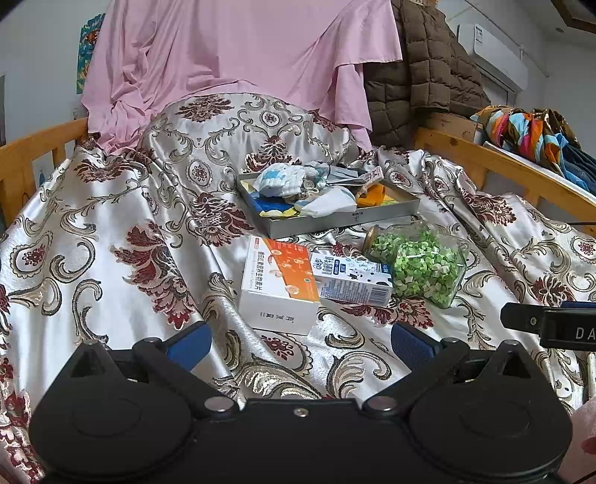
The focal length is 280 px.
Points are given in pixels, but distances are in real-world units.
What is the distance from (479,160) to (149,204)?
812mm

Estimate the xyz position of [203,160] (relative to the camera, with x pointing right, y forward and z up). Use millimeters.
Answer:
(-227, 587, 223)

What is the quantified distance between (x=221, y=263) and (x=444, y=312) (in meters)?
0.309

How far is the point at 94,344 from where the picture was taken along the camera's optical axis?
0.077 metres

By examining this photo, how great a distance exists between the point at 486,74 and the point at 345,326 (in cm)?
210.4

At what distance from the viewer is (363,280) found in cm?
34.3

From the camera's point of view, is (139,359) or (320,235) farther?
(320,235)

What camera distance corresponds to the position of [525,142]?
0.512 m

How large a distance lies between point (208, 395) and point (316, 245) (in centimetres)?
38.0

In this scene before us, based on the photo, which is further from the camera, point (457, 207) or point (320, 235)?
point (457, 207)

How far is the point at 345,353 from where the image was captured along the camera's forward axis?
0.789 ft

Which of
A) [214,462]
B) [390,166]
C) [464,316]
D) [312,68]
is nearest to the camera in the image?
[214,462]

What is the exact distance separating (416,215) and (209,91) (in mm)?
732

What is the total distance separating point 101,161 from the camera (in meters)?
0.520

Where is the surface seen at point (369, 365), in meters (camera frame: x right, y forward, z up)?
(0.060, 0.230, -0.096)

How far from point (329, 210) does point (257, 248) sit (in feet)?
0.566

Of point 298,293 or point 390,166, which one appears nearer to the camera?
point 298,293

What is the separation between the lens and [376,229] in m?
0.416

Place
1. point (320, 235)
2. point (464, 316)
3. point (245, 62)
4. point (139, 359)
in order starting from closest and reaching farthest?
point (139, 359) → point (464, 316) → point (320, 235) → point (245, 62)

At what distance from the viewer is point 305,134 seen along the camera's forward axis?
2.381 feet

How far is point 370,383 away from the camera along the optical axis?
0.690 ft

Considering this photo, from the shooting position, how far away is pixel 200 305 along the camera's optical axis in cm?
25.5

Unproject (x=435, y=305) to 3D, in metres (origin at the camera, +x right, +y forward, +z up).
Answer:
(0.192, 0.363, -0.069)
